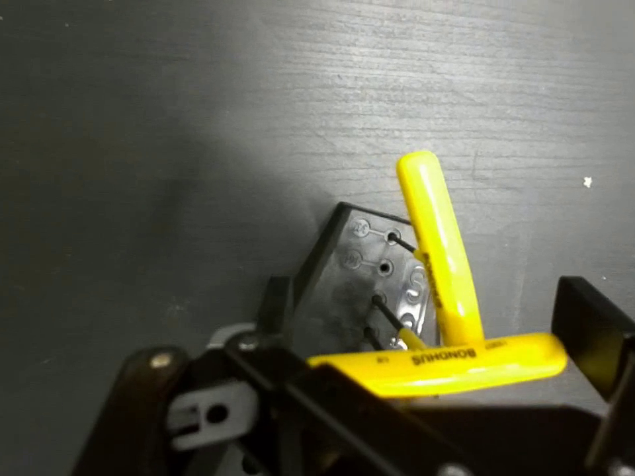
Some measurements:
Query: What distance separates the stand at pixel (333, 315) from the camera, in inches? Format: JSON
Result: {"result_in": 9.2}
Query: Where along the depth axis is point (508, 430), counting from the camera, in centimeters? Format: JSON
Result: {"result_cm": 8.8}
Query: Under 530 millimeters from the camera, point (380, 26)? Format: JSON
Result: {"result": true}
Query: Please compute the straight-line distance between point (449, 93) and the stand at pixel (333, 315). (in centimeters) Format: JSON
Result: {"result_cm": 13.1}
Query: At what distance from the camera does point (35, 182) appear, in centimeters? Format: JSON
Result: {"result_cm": 23.7}
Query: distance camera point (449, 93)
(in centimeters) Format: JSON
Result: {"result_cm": 25.5}
